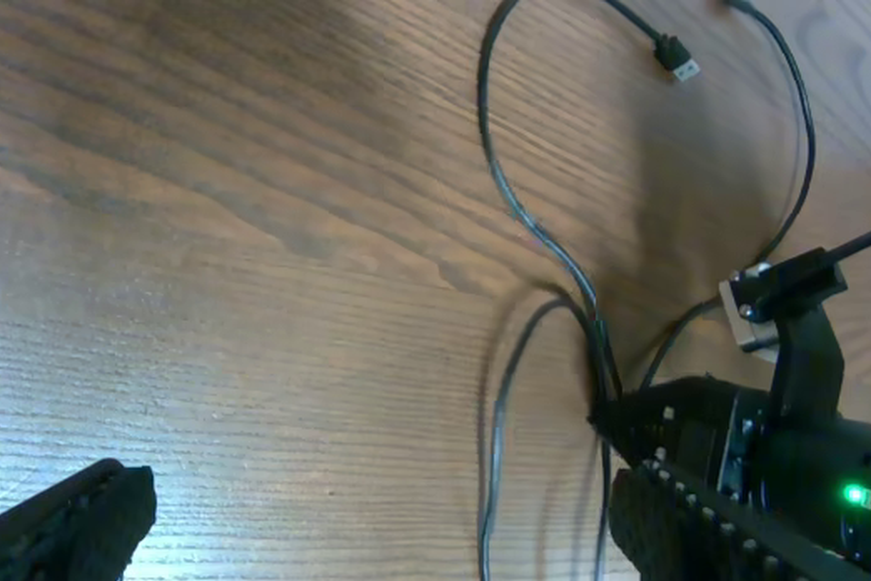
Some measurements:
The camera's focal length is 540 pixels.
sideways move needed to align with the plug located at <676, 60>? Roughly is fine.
7 inches right.
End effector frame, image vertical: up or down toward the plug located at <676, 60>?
Up.
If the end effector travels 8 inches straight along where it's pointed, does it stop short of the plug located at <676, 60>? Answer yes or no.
Yes.
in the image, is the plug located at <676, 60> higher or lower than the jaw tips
Higher.
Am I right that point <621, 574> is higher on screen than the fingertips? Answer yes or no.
No.
